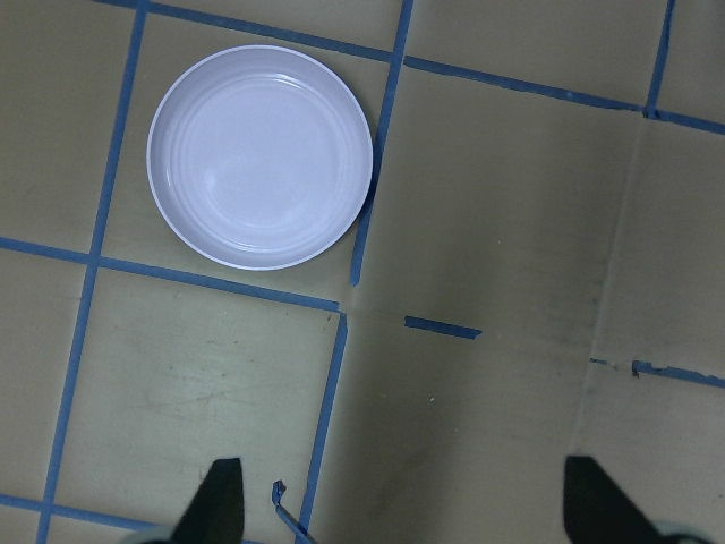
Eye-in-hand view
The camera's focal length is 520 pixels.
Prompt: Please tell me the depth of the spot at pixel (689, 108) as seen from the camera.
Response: ~503 mm.

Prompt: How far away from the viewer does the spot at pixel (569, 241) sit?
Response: ~504 mm.

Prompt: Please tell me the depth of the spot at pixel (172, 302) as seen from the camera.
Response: ~496 mm.

